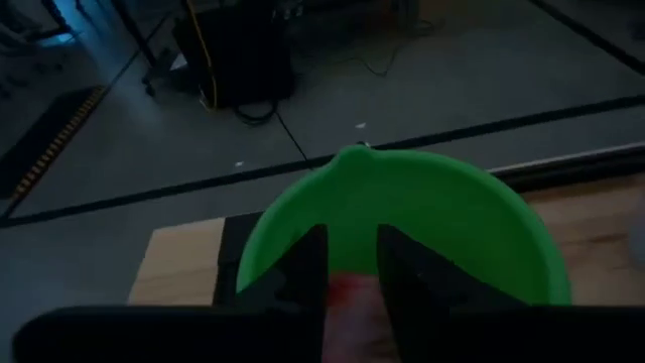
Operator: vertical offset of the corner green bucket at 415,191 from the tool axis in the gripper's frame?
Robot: 1.0 in down
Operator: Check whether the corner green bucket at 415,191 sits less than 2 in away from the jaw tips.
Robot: nope
